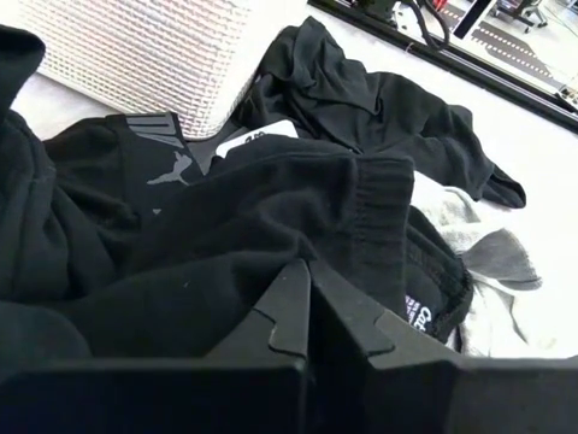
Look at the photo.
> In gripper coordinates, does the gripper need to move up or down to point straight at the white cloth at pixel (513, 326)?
Down
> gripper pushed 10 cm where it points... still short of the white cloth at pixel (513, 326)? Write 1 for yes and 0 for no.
0
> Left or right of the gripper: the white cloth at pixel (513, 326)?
Right
